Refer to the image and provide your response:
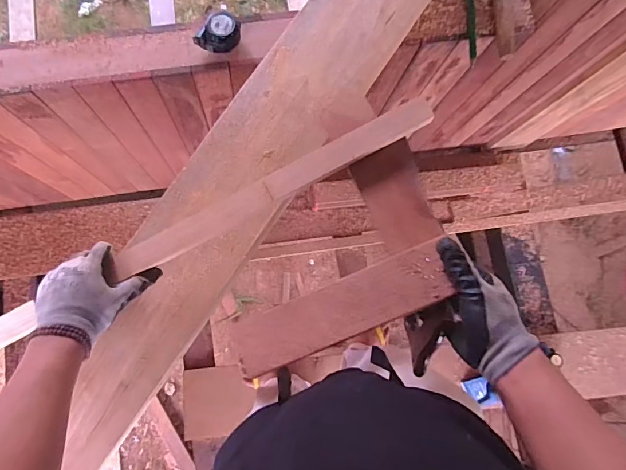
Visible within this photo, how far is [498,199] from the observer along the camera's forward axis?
1.34m

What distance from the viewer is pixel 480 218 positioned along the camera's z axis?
52.90 inches

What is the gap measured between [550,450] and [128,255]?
47.0cm

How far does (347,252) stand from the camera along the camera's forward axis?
1292 mm

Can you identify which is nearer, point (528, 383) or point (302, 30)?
point (528, 383)

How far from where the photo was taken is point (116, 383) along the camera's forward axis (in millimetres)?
531

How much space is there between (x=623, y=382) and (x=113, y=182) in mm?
1532

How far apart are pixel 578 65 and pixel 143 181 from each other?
1.04 meters

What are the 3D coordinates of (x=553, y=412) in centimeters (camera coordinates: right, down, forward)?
(21.0, 15.7, 40.2)

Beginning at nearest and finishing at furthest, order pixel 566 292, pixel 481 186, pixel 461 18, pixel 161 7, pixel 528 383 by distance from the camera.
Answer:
pixel 528 383 → pixel 461 18 → pixel 481 186 → pixel 161 7 → pixel 566 292

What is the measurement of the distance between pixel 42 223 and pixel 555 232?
2238mm

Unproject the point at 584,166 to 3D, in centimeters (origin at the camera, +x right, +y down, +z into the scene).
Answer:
(128.4, -32.7, 219.4)

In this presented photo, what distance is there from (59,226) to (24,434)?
98.8cm

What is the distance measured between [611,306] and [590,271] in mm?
182

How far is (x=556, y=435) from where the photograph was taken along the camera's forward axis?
1.293 ft

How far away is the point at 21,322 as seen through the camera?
0.52m

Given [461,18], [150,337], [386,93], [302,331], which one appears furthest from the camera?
[386,93]

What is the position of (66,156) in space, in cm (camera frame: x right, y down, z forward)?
(-56.4, -18.0, 93.9)

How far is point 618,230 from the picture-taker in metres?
2.15

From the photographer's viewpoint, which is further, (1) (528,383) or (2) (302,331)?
(2) (302,331)

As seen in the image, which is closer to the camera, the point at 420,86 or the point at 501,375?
the point at 501,375

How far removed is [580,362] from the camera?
130.9 cm

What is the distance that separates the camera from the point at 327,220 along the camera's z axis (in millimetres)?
1283
